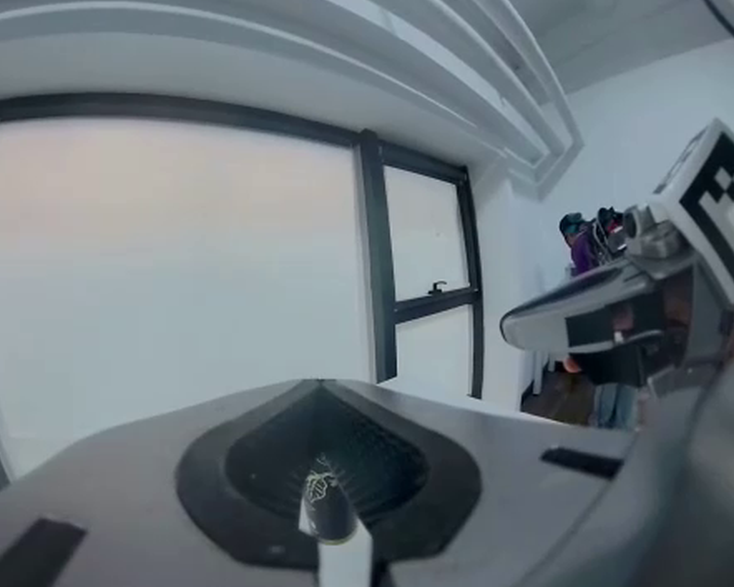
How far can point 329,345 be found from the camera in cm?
109.7

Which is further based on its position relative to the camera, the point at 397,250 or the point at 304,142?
the point at 397,250

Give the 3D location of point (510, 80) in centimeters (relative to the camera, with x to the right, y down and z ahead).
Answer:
(85.3, -110.6, 102.2)

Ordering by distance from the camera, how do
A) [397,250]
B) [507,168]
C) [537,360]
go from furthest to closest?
[537,360] → [507,168] → [397,250]

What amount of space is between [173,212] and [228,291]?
1.176 ft

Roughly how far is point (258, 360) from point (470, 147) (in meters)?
1.682

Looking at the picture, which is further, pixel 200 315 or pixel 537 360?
pixel 537 360

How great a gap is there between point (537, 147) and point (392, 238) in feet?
5.730

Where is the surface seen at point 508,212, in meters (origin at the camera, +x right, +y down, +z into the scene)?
(0.992, -0.524, 1.600)

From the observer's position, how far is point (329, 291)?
109.1 cm

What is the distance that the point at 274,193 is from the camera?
0.918m

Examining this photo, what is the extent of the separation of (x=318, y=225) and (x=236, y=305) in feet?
1.591

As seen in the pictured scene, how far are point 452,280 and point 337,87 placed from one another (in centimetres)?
131.6

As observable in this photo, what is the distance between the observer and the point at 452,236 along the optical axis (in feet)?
5.469

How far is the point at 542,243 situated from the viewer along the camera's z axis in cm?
219.2

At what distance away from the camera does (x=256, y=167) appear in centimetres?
86.4

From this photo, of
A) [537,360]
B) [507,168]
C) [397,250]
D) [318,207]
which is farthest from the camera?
[537,360]

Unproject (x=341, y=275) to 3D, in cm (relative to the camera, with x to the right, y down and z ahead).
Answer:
(-11.5, -8.1, 112.7)

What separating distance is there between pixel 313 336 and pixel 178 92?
1.143 metres

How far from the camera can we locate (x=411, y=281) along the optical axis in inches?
55.14

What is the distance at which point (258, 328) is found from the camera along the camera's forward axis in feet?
2.951

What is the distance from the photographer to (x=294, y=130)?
3.048ft

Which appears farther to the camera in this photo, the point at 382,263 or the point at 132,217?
the point at 382,263
